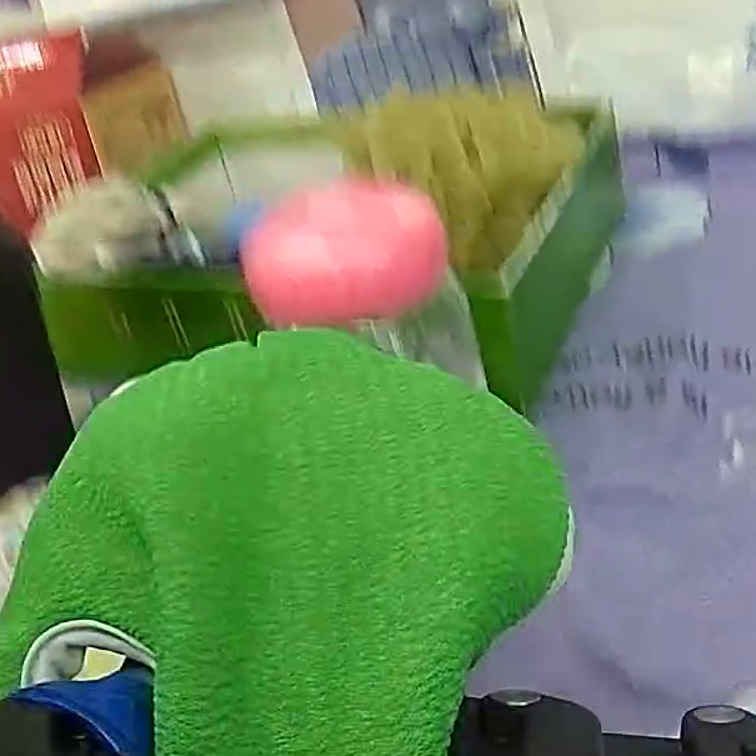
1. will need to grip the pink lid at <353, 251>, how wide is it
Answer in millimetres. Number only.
65
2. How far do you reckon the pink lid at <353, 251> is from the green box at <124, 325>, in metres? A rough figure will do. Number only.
0.22
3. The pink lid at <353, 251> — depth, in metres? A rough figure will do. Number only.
0.27
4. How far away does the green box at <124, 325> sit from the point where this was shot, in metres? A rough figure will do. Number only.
0.46
